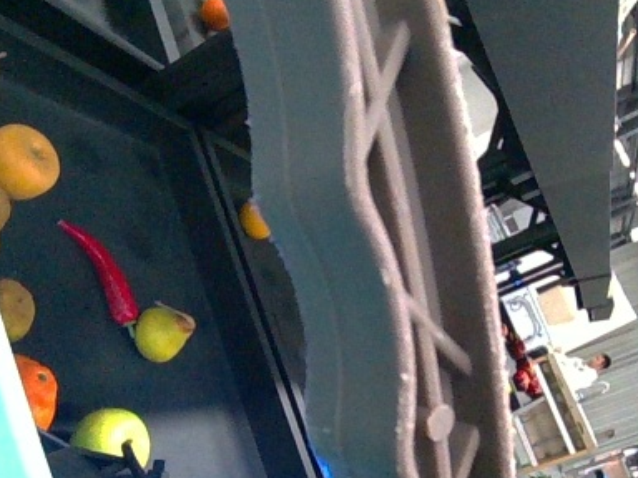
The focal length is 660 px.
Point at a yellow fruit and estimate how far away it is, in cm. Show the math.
Pixel: (14, 297)
Opposite edges: (8, 280), (25, 334)
Size in pixels = √((25 - 8)² + (334 - 280)²) = 57 px
Physical size ≈ 5.4 cm
Depth = focal length · physical size / size in pixels = 660 · 5.4 / 57 = 62.5 cm
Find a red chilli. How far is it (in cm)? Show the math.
Pixel: (123, 309)
Opposite edges: (78, 228), (133, 323)
Size in pixels = √((133 - 78)² + (323 - 228)²) = 110 px
Physical size ≈ 13.4 cm
Depth = focal length · physical size / size in pixels = 660 · 13.4 / 110 = 80.4 cm
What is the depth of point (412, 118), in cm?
6.3
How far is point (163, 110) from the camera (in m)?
1.049
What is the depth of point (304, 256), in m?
0.063
